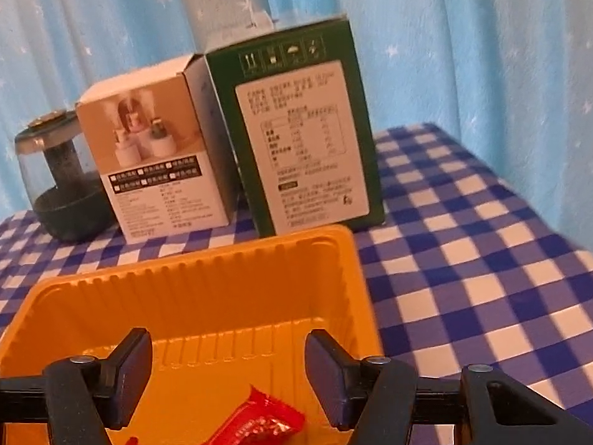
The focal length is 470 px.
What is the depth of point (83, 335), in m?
0.394
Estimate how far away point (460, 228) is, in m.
0.399
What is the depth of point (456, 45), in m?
0.629
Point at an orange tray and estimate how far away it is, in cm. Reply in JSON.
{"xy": [227, 317], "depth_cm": 36.7}
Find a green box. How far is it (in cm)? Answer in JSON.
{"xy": [290, 92], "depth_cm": 38.7}
